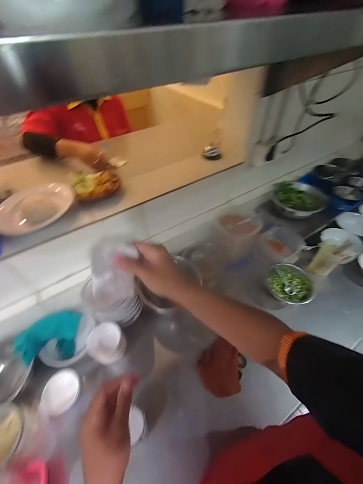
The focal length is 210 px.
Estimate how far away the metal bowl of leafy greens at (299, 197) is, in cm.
89.8
